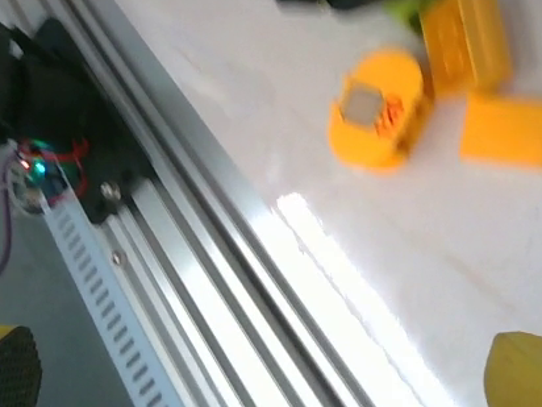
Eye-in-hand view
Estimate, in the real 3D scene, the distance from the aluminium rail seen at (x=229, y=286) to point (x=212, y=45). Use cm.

About 16.7 centimetres, straight-line.

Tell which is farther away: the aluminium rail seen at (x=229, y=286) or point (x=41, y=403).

Point (x=41, y=403) is farther.

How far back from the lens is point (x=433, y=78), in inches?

It's roughly 10.4 inches from the lens.

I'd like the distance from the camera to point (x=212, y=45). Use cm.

Point (x=212, y=45) sits about 35.9 centimetres away.

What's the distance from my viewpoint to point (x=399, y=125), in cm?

The depth is 25.5 centimetres.

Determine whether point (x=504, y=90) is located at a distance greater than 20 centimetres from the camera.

Yes.

